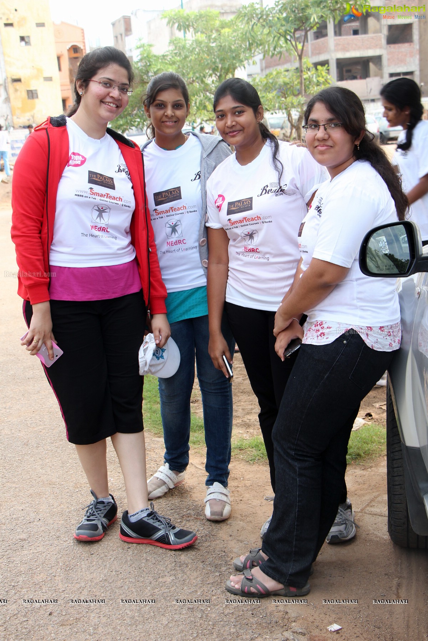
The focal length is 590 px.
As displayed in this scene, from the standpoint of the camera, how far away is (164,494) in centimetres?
338

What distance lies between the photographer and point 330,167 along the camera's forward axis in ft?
7.28

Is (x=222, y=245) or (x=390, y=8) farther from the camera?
(x=390, y=8)

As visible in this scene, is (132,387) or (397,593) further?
(132,387)

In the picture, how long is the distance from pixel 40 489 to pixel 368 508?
1.88 meters

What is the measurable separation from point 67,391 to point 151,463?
126 centimetres

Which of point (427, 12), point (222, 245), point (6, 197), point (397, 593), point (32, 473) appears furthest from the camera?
point (6, 197)

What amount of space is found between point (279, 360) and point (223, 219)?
71 centimetres

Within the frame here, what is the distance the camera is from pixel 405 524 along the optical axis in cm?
260

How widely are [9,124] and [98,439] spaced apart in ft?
123

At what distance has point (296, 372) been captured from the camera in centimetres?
224

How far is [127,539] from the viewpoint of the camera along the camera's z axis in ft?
9.46

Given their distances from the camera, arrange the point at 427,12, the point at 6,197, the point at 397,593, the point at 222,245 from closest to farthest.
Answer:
the point at 397,593 < the point at 222,245 < the point at 427,12 < the point at 6,197

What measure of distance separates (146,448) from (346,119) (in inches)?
106

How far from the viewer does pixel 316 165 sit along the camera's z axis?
2.61m

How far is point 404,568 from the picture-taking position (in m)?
2.58

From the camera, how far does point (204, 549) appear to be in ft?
9.29

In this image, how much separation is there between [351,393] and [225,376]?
1024 millimetres

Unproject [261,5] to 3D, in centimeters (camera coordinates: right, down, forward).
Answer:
(63, -419, 784)

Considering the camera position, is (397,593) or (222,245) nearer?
(397,593)

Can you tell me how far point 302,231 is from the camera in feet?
7.45

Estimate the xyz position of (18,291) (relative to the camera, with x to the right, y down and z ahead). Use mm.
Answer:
(-853, -125, 2576)

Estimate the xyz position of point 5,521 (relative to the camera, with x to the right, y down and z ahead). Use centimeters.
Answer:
(-111, 107, 314)
